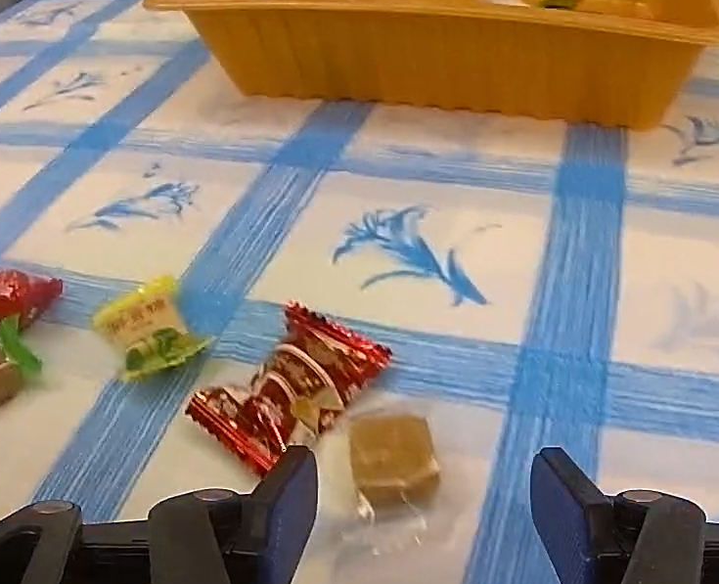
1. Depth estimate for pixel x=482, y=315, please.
Roughly 22.7cm from the viewpoint.
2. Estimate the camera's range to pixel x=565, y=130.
Approximately 31.2cm.
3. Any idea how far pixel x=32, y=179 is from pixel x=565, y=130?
Looks like 24.9cm.
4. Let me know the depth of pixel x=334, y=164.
It's about 30.4cm away.
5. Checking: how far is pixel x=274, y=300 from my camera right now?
Looks like 24.2cm.
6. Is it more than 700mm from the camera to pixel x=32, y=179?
No.
